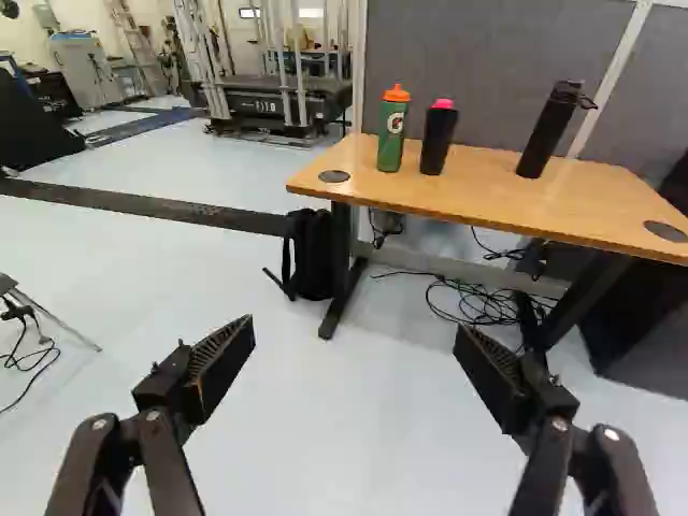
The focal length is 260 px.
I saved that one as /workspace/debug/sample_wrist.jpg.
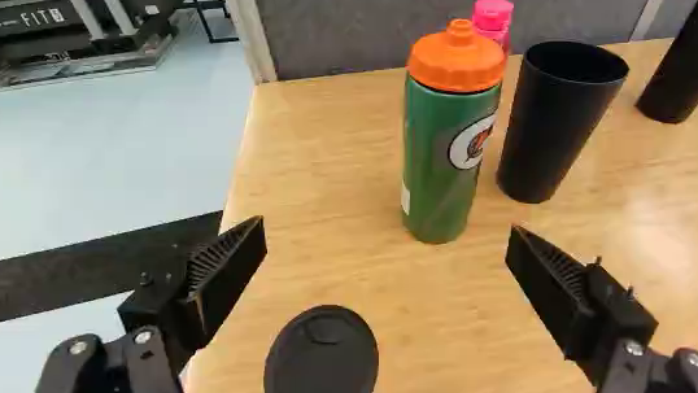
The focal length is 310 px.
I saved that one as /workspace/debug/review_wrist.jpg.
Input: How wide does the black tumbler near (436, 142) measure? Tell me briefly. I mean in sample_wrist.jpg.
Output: Maybe 0.077 meters.
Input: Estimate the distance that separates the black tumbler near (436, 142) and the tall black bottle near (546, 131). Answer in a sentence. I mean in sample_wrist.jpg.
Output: I get 0.311 meters.
